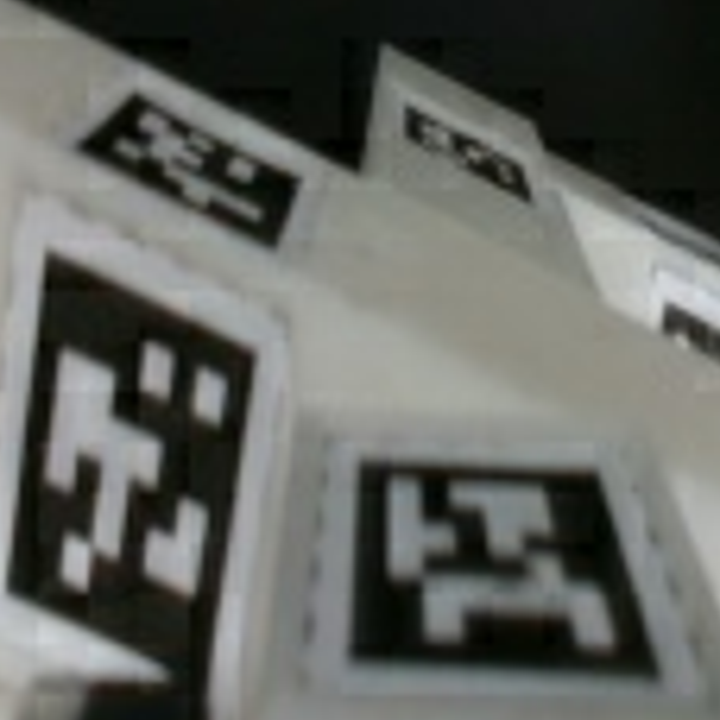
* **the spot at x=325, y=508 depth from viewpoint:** 0.072 m
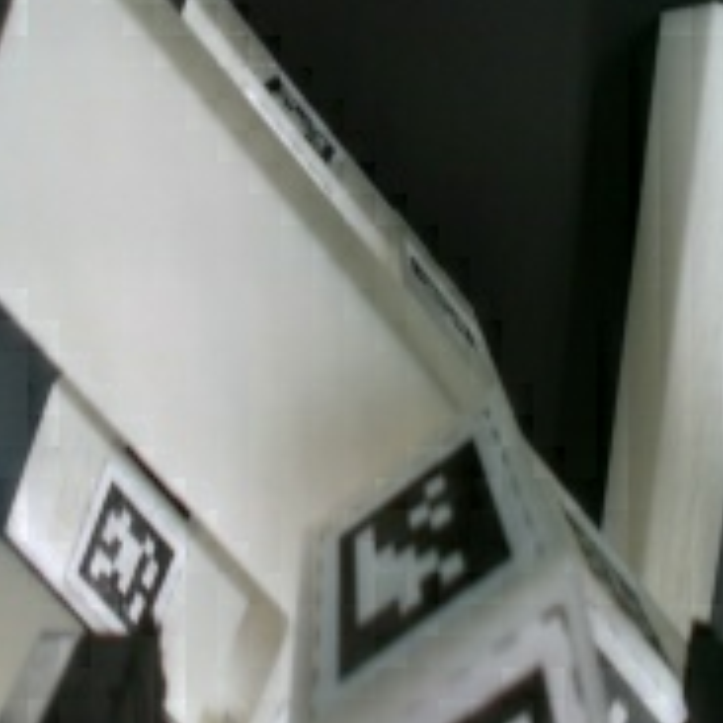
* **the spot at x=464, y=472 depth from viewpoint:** 0.074 m
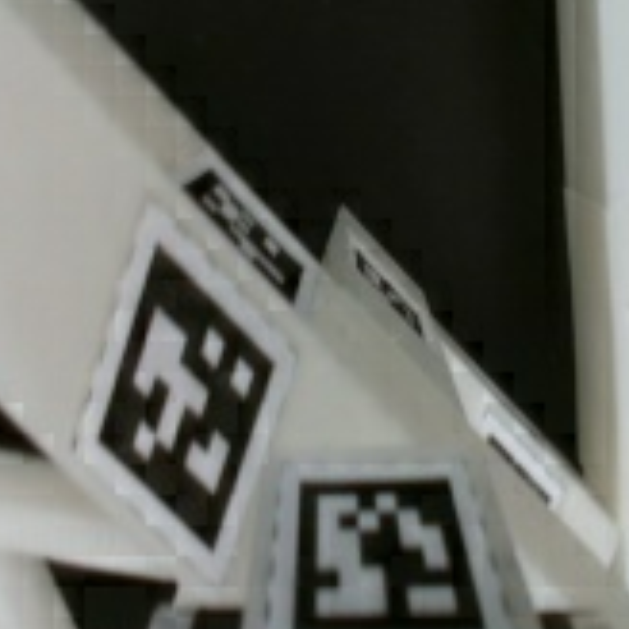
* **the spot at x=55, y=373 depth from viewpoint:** 0.111 m
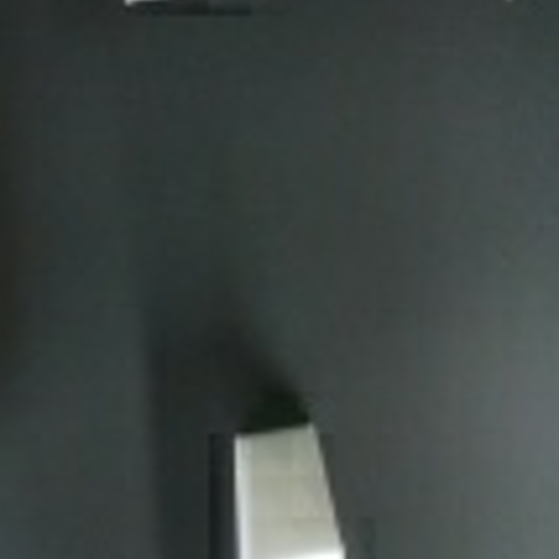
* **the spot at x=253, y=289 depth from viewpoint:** 0.204 m
